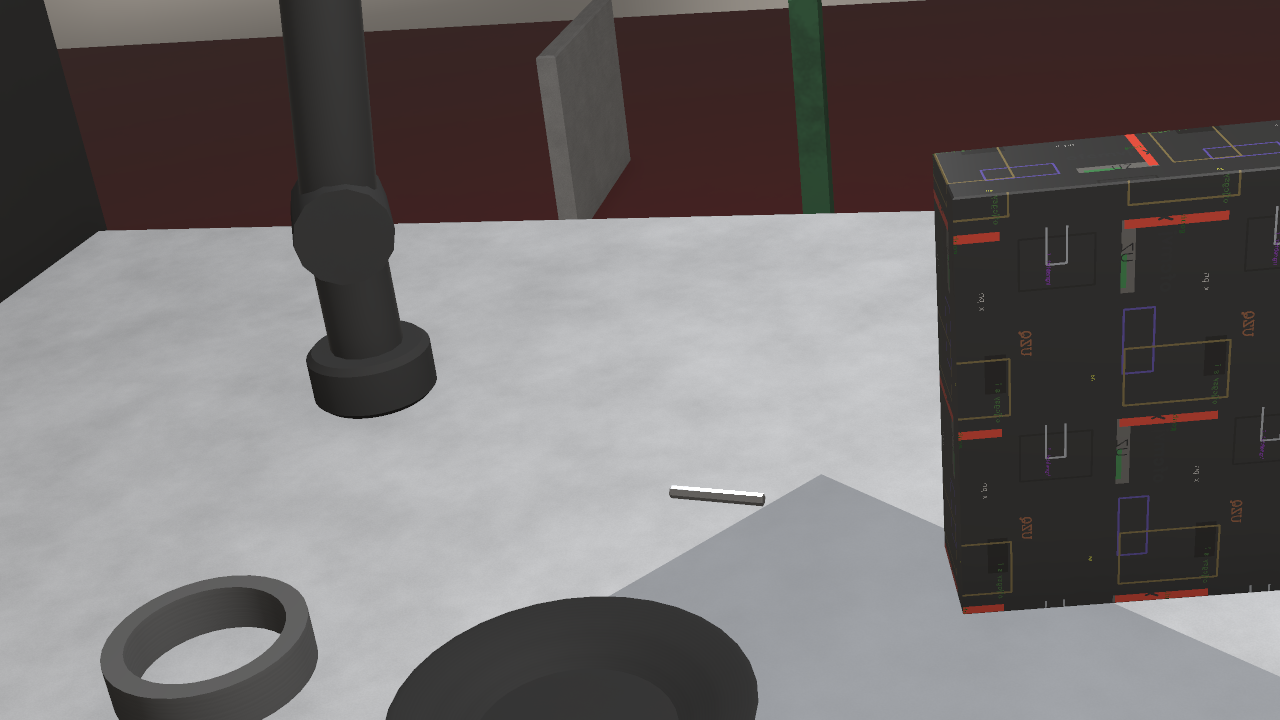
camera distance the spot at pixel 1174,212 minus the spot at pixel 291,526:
-23.4 centimeters
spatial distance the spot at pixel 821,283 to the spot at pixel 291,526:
41.1 centimeters
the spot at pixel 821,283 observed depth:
108.4 centimeters
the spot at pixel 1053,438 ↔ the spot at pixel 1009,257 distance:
8.9 centimeters
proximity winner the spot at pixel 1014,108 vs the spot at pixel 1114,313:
the spot at pixel 1114,313
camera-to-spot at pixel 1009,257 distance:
64.4 centimeters
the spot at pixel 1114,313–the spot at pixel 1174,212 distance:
4.8 centimeters
